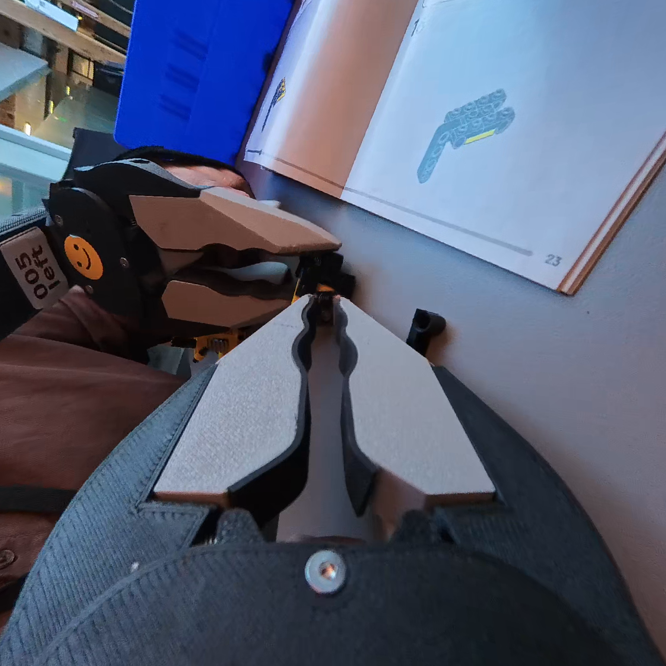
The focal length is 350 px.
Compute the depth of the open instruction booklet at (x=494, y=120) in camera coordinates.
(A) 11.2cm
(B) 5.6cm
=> (A) 11.2cm
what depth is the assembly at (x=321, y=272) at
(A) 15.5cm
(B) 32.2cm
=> (A) 15.5cm
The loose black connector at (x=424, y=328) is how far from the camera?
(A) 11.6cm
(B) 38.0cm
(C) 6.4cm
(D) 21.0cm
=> (A) 11.6cm
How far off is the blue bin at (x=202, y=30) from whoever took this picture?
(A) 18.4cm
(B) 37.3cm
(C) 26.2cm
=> (C) 26.2cm
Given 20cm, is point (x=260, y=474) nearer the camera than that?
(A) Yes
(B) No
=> (A) Yes
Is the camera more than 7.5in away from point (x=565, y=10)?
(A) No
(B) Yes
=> (A) No
